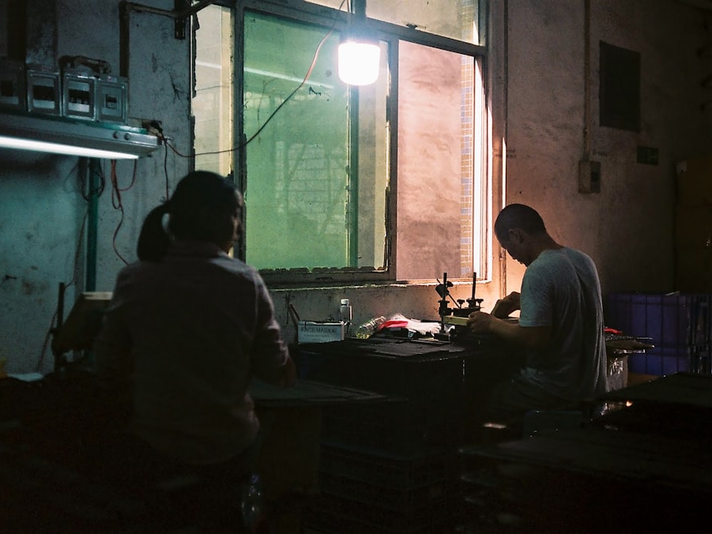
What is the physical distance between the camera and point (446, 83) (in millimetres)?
8463

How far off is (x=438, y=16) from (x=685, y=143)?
12.9 ft

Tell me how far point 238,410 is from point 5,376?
1552mm

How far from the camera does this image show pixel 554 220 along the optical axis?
7.04 metres

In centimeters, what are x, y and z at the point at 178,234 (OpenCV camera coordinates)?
(-60, -11, 269)

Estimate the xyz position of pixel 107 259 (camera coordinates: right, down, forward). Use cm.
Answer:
(-136, -4, 432)

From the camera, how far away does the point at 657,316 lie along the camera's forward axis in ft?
23.3

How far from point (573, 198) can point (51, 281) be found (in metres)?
4.80

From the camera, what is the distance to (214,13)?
4865 mm

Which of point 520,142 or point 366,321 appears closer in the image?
point 366,321

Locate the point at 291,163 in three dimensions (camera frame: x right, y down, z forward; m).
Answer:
(-0.43, -0.69, 5.29)

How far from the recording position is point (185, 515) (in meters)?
2.54

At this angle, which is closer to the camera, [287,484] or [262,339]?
[262,339]

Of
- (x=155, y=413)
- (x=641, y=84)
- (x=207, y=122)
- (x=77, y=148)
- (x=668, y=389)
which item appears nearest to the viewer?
(x=155, y=413)

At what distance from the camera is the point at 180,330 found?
2551mm

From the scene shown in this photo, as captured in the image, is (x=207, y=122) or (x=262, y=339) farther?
(x=207, y=122)

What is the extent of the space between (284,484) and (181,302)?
1099 mm

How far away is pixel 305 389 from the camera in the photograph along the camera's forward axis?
334cm

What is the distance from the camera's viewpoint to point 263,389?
11.2 feet

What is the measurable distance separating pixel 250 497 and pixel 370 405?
1.51 m

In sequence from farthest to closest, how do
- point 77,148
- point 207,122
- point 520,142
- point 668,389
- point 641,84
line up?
point 641,84 → point 520,142 → point 207,122 → point 77,148 → point 668,389

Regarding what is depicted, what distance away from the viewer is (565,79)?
7.20 m

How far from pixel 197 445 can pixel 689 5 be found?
8466 millimetres
